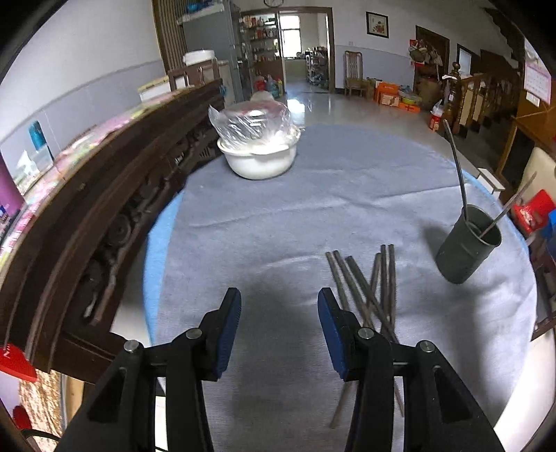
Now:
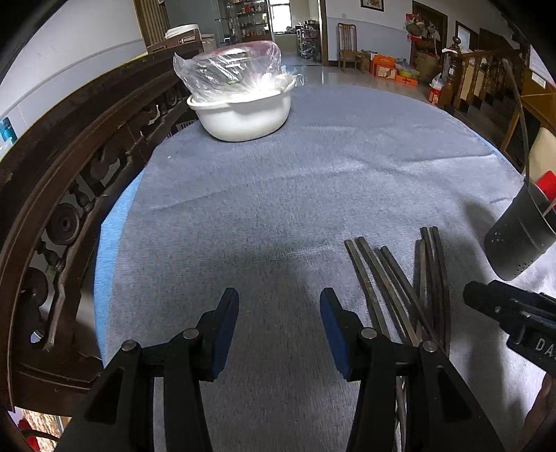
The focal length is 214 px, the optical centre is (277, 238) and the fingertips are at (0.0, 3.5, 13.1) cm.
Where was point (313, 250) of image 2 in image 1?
[304, 258]
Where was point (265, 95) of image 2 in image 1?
[277, 149]
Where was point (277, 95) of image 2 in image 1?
[286, 149]
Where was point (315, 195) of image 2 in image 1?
[308, 223]
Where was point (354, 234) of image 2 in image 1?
[333, 249]
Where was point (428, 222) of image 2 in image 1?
[388, 241]
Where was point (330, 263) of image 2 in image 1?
[314, 266]
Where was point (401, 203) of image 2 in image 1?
[369, 229]
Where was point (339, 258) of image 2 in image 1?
[321, 264]
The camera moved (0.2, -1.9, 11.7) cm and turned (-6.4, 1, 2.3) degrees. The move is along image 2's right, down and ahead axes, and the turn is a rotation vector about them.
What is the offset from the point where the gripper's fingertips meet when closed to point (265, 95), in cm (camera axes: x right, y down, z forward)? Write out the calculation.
Match in image 1: (277, 149)
Lens distortion: too large to triangulate
Estimated depth ≈ 23.7 cm
Right of the camera ≈ -1.6 cm
Down from the camera ≈ -19.1 cm
Offset = (right, down, depth) − fingertips = (-1.6, -19.1, 23.7) − (0.0, 3.5, 13.1) = (-1.6, -22.6, 10.6) cm
If I closed now, would that point be between the fingertips? no
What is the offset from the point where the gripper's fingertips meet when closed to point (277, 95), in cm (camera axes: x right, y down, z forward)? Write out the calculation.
Match in image 1: (286, 149)
Lens distortion: too large to triangulate
Estimated depth ≈ 24.3 cm
Right of the camera ≈ 0.1 cm
Down from the camera ≈ -19.6 cm
Offset = (right, down, depth) − fingertips = (0.1, -19.6, 24.3) − (0.0, 3.5, 13.1) = (0.1, -23.1, 11.2) cm
If I closed now, would that point be between the fingertips? no
